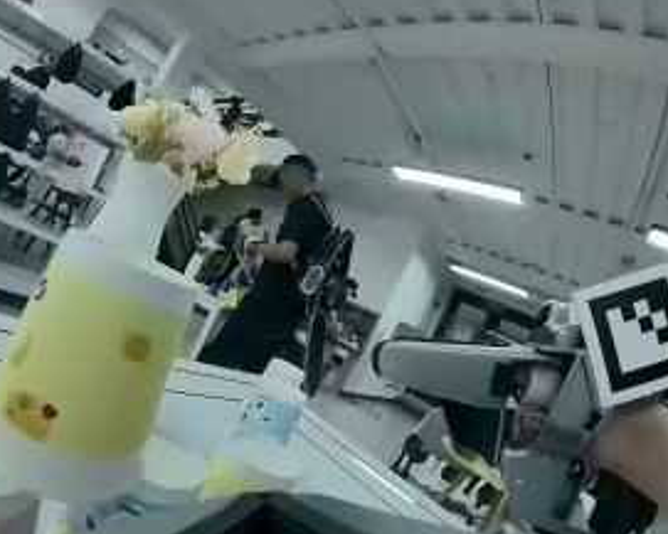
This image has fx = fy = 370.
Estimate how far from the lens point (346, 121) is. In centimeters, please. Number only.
404.8
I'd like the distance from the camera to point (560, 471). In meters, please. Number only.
0.200
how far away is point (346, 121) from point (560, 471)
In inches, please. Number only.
165.8
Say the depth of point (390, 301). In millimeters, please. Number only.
5022
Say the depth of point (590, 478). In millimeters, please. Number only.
198
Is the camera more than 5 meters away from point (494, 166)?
No.
